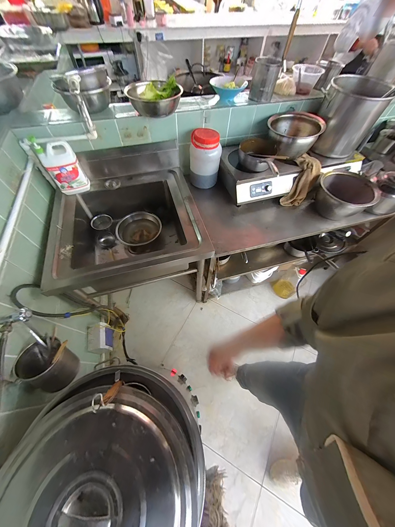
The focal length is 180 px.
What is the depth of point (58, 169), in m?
0.850
